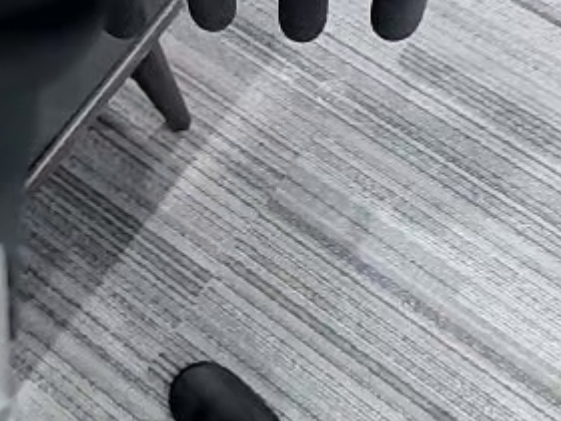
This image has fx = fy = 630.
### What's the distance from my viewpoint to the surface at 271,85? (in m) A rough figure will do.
About 0.65 m

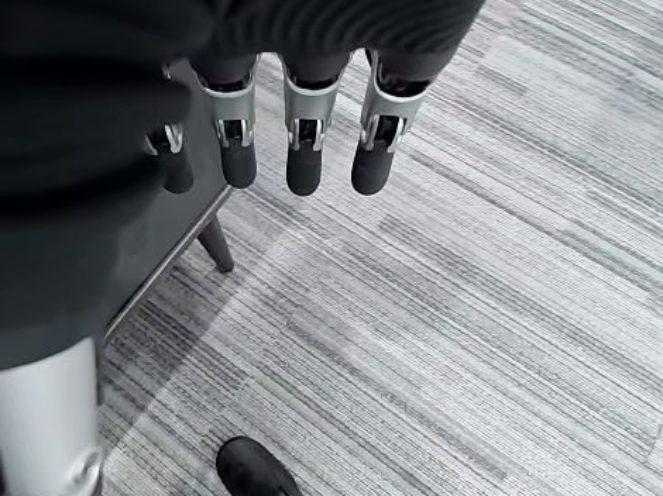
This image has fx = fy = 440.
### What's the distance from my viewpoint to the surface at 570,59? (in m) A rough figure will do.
About 0.84 m

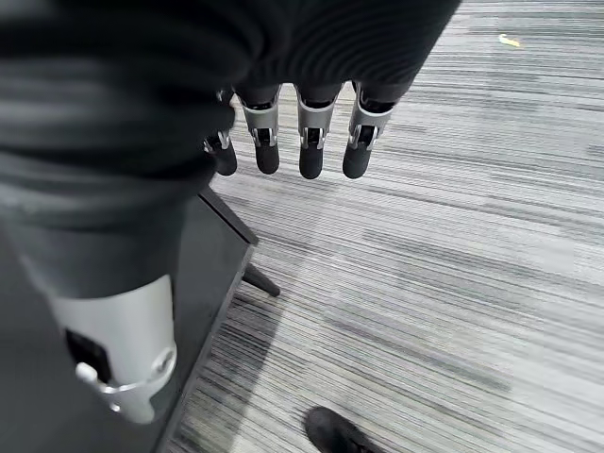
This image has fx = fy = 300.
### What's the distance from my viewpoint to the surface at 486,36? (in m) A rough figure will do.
About 0.84 m

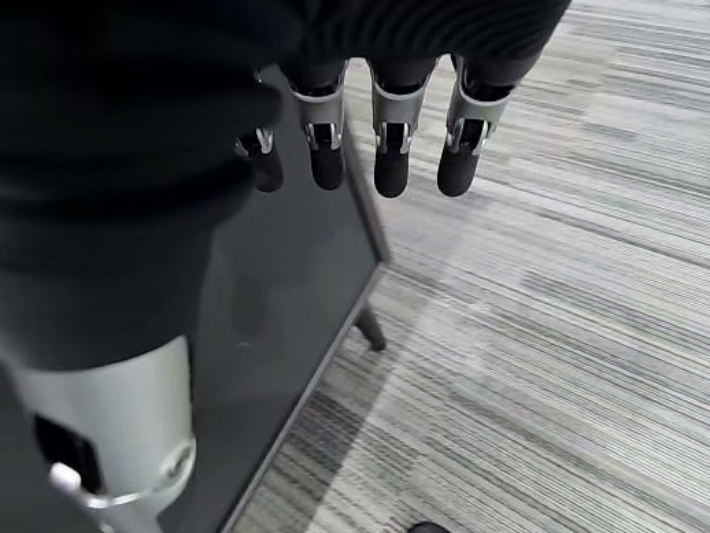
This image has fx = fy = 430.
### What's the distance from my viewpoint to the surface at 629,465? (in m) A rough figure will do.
About 0.50 m

